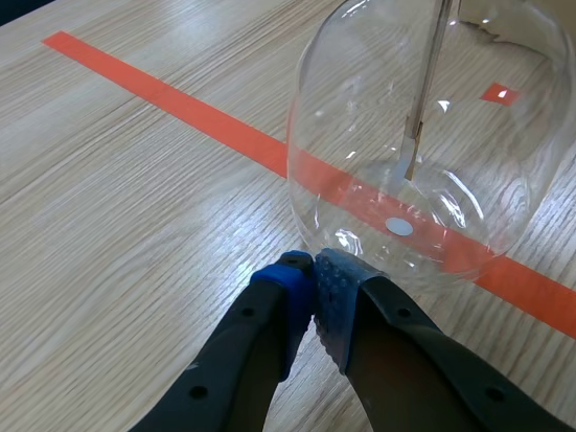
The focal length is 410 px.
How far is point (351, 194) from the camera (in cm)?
19.9
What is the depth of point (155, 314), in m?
0.173
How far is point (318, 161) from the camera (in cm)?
21.4
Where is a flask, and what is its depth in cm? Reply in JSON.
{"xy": [435, 150], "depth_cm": 21.1}
